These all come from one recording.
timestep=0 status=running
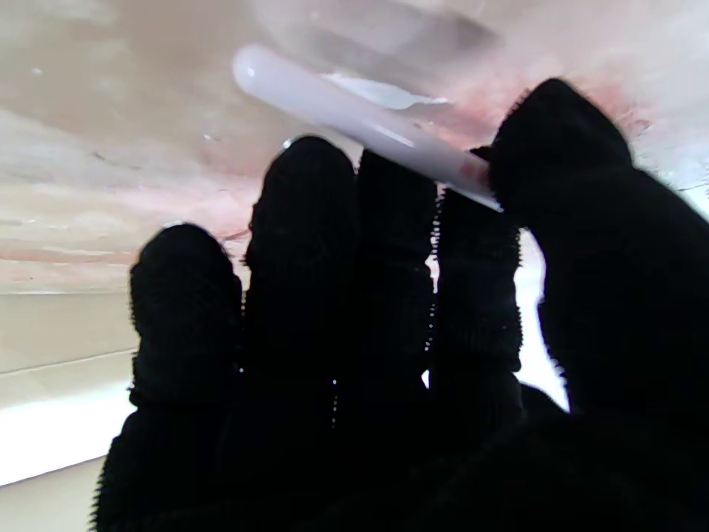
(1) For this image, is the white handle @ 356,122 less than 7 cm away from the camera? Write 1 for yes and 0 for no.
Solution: 0
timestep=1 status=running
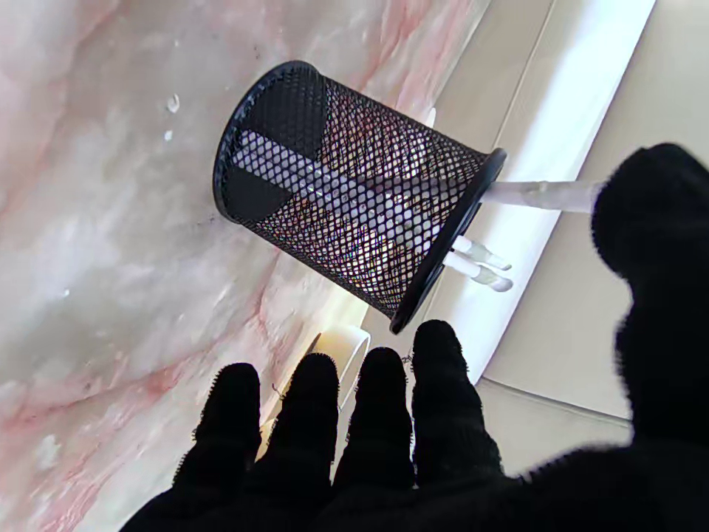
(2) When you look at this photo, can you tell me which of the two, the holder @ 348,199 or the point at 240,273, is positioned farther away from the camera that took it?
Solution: The point at 240,273
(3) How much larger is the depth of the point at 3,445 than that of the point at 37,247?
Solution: 3.0 cm
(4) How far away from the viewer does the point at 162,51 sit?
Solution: 12.2 cm
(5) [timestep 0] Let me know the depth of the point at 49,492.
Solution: 32.5 cm
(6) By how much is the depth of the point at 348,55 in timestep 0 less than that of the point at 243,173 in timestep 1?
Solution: 6.6 cm
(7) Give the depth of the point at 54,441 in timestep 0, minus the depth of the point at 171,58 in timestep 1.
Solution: 20.8 cm
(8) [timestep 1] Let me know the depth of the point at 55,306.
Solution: 13.8 cm
